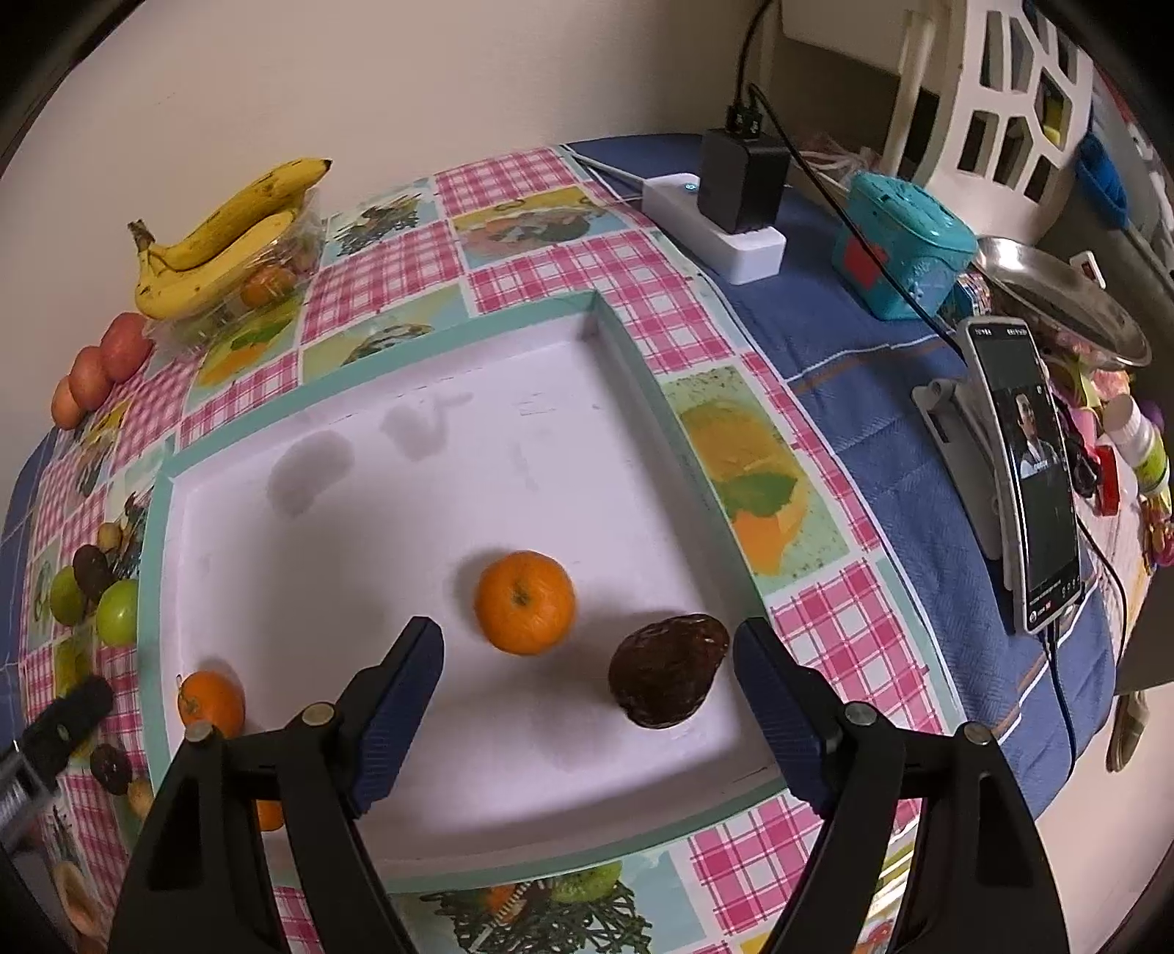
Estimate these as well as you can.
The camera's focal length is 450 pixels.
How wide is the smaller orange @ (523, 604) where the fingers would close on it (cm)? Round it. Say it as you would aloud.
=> four centimetres
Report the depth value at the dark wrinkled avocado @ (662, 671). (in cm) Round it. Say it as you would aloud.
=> thirteen centimetres
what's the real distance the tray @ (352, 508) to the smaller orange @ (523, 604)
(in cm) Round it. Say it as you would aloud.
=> eleven centimetres
